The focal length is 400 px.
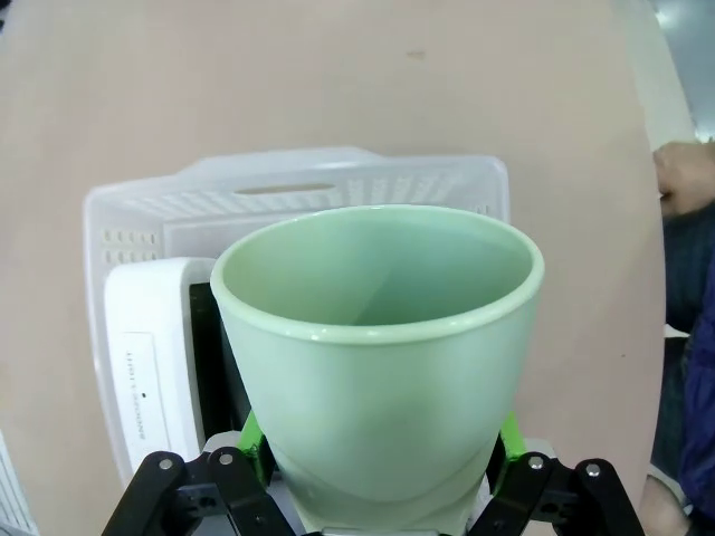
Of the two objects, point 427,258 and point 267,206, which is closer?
point 427,258

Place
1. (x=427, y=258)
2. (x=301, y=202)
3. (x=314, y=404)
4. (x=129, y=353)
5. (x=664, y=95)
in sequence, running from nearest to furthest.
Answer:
(x=314, y=404) < (x=427, y=258) < (x=129, y=353) < (x=301, y=202) < (x=664, y=95)

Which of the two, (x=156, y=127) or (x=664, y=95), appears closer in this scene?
(x=156, y=127)

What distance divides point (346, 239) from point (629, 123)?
26.7cm

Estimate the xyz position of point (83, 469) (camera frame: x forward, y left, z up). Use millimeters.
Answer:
(258, 234, -164)

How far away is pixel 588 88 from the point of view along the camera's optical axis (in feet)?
0.814

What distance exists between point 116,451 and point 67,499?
18.6 cm

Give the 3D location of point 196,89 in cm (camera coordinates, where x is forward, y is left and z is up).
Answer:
(25.0, 11.6, 13.2)

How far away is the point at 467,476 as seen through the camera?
0.301 ft

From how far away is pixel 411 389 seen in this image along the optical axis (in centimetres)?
6.8

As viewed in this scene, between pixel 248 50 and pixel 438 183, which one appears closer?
pixel 438 183

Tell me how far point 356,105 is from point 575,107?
0.161m

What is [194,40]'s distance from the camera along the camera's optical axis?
24.9cm

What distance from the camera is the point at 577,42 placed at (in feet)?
0.811

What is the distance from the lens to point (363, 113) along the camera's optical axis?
25.0 cm

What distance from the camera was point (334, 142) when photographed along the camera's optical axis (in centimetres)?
25.0

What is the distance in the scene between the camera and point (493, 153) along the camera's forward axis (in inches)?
9.85

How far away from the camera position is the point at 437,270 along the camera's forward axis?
12.6 cm

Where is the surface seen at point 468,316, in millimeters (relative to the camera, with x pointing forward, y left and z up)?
(66, -18, -7)

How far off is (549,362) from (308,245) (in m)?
0.206

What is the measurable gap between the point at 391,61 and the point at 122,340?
9.42 inches

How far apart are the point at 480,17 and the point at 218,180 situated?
0.738 ft

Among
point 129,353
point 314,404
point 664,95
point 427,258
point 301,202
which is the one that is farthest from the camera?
point 664,95
